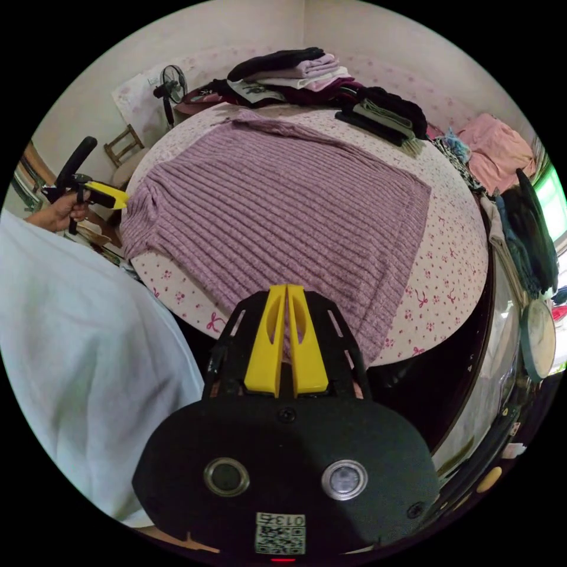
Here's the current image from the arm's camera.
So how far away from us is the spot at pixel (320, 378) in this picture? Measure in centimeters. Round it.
6 cm.
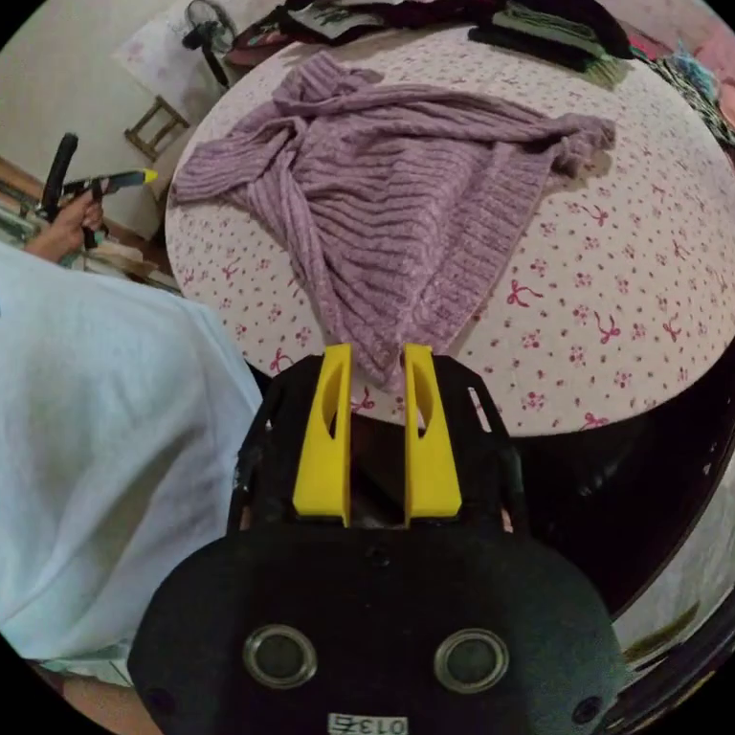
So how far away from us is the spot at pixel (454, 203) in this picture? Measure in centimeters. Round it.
24 cm.
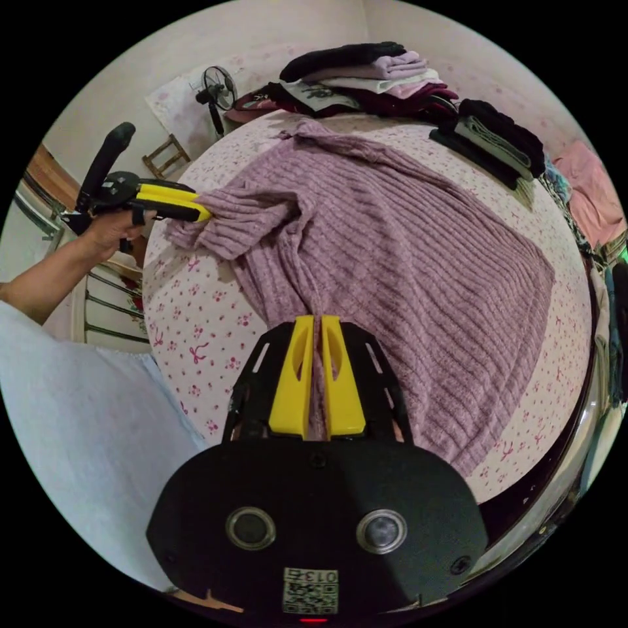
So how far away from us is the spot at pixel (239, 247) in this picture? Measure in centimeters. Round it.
22 cm.
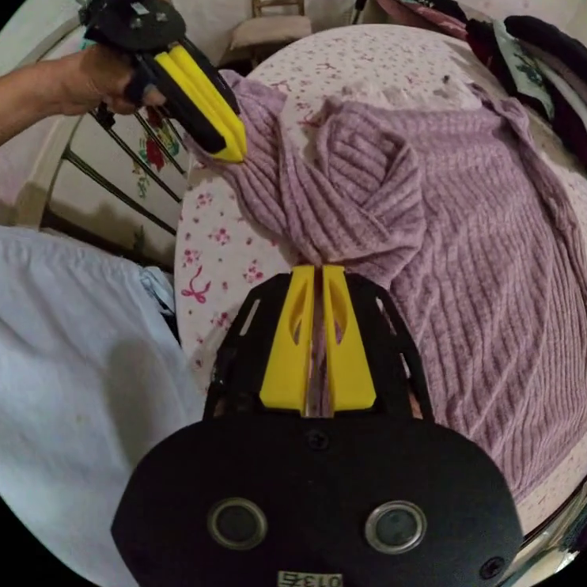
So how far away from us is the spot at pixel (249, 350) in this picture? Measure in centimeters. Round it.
8 cm.
